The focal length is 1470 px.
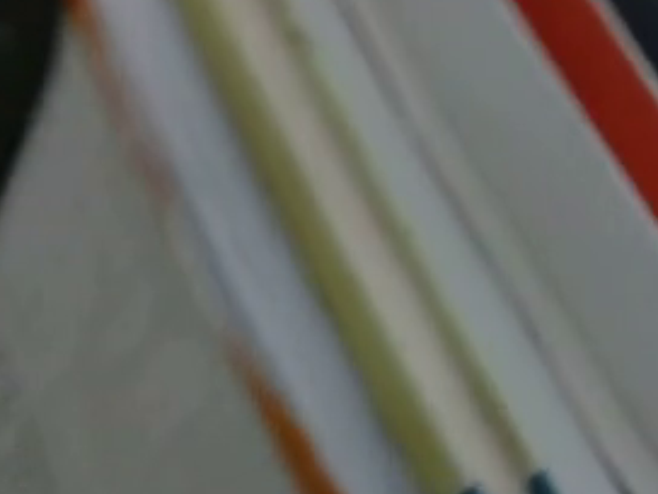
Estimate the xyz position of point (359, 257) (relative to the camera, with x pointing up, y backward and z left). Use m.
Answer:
(-0.002, -0.255, -0.005)

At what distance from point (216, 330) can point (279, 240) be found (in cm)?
2.4

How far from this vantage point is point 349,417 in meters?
0.232

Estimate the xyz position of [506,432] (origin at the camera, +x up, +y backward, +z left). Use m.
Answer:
(-0.031, -0.242, -0.029)

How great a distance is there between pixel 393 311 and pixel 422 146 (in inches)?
2.91

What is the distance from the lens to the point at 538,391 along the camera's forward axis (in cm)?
26.3

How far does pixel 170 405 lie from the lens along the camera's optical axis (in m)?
0.250

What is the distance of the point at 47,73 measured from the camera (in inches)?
11.51

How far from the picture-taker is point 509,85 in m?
0.319

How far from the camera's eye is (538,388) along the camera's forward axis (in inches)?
10.38

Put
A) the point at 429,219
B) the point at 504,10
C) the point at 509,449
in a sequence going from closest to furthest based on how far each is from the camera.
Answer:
the point at 509,449
the point at 429,219
the point at 504,10

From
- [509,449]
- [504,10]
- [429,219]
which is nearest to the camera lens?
[509,449]

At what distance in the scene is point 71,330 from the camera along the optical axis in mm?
274

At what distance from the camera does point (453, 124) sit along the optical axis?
0.326 m

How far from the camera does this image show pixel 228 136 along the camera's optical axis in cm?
27.5

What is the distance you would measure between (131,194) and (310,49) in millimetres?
61

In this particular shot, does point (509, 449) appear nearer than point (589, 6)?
Yes

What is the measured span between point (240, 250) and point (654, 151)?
114 millimetres

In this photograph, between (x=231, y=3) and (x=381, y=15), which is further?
(x=381, y=15)

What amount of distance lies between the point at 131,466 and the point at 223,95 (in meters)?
0.073

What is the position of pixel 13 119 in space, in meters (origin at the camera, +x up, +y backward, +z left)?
(0.025, -0.298, 0.061)

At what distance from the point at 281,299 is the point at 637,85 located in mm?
122
